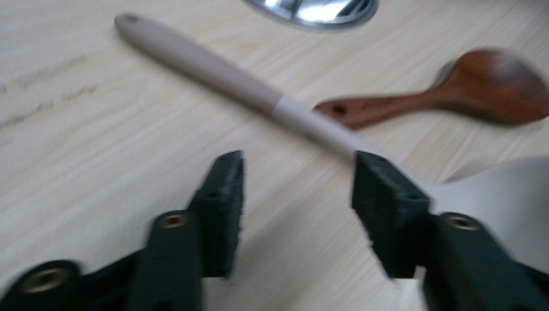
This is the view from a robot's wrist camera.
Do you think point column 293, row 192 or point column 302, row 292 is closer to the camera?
point column 302, row 292
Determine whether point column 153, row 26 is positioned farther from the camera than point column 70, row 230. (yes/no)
yes
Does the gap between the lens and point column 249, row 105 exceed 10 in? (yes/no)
no
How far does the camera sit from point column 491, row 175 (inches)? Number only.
6.9
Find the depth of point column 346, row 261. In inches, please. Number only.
5.7
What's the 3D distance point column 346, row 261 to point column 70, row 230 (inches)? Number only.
5.2
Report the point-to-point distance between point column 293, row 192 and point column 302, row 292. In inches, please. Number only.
2.0
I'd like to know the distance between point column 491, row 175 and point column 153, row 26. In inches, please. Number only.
9.3
